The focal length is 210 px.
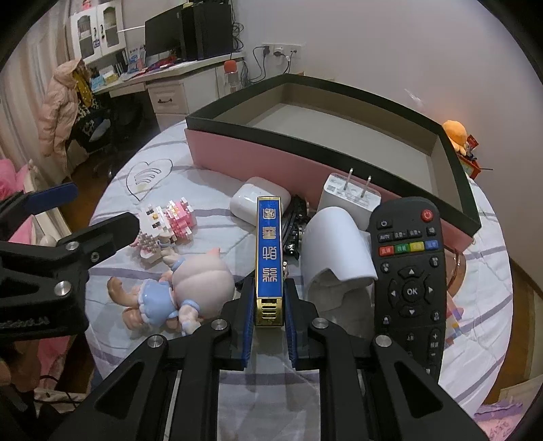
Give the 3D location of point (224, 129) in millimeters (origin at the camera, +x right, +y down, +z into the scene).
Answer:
(-38, -90, 165)

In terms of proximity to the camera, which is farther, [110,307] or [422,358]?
[110,307]

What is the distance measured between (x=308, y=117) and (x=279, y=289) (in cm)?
28.2

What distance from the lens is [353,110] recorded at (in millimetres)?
280

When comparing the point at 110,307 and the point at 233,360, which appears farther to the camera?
the point at 110,307

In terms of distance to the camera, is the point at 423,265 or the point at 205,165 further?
the point at 205,165

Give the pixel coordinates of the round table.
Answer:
[482, 299]

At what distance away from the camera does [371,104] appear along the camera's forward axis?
10.18 inches

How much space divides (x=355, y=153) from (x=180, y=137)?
0.765 feet

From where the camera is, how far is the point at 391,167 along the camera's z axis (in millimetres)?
217

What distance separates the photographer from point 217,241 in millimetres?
157

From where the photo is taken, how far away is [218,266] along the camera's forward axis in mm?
115

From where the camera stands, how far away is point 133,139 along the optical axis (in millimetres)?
1381

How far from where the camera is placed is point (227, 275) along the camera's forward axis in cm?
11.5

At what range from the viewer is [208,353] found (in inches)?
2.36

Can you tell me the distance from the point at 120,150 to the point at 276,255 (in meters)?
1.852

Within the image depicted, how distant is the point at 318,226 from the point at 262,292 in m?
0.052

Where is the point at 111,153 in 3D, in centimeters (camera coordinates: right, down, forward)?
(-129.9, -66.4, 129.8)
